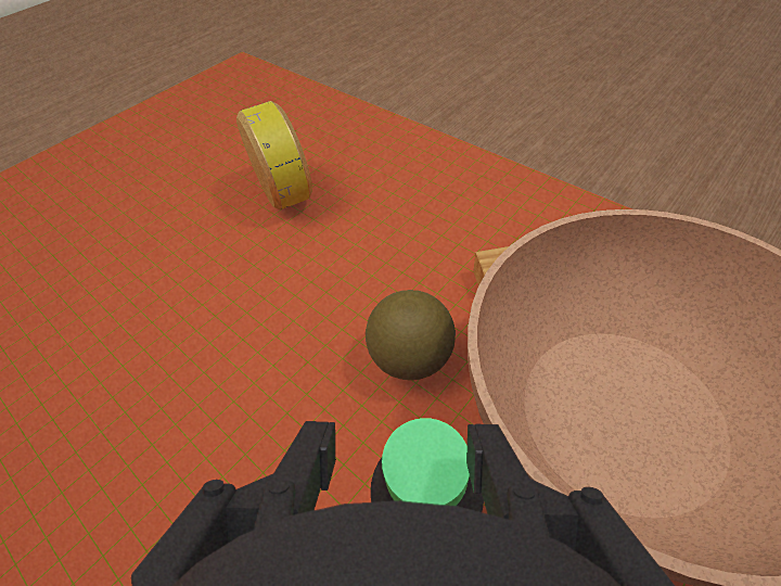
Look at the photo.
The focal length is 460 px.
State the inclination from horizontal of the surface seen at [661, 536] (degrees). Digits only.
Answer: 51
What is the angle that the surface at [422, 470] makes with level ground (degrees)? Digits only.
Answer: 0
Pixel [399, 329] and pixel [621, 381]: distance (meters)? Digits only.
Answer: 0.14
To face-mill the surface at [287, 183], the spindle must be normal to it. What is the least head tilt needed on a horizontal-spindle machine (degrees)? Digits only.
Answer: 1
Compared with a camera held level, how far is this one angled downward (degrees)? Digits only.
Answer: 52
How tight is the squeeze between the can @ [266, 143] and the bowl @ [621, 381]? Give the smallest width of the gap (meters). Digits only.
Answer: 0.19
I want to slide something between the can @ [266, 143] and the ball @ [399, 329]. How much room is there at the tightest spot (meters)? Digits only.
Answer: 0.14
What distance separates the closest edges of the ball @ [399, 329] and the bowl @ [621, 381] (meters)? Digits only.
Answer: 0.02
